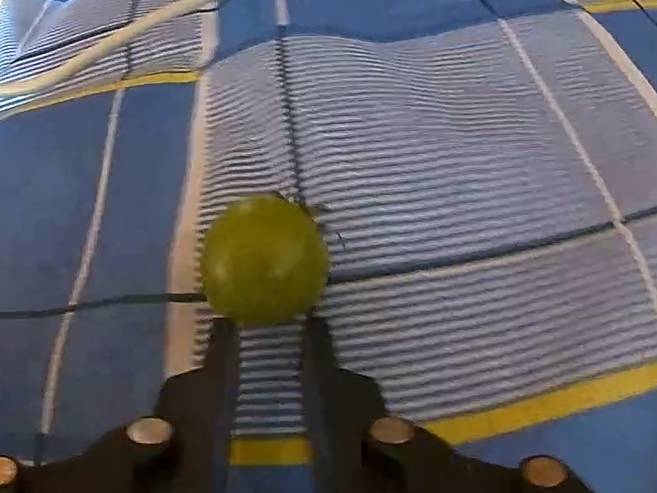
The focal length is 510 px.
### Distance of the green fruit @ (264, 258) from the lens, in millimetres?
120 millimetres, roughly.

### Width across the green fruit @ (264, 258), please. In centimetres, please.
Close to 3.3 centimetres.

